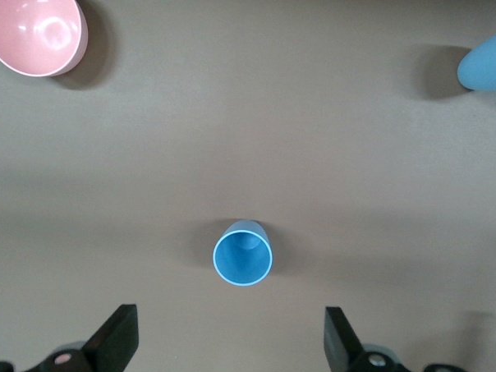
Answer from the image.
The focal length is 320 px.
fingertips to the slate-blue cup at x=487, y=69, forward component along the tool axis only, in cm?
Looks like 25.3 cm.
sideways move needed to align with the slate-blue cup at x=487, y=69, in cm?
Probably 30.5 cm right.
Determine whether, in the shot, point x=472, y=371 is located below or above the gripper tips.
Point x=472, y=371 appears below the gripper tips in the shot.
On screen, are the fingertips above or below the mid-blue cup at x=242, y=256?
The fingertips appear below the mid-blue cup at x=242, y=256 in the picture.
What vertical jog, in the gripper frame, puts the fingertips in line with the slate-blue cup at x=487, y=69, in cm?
You'd move 19.4 cm up.
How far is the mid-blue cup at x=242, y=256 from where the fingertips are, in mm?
Roughly 346 mm.
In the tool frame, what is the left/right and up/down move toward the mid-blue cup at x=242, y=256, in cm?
It's 0.6 cm left and 7.3 cm down in the gripper's frame.
